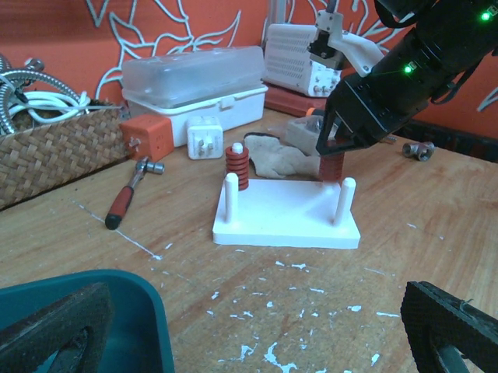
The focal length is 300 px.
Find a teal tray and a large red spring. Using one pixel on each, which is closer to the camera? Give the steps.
Teal tray: at (137, 347), depth ~ 22.4 cm
Large red spring: at (236, 153), depth ~ 37.3 cm
Depths: 22.4 < 37.3
Answer: teal tray
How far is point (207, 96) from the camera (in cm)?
54.4
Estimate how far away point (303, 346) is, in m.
0.233
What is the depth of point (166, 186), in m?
0.428
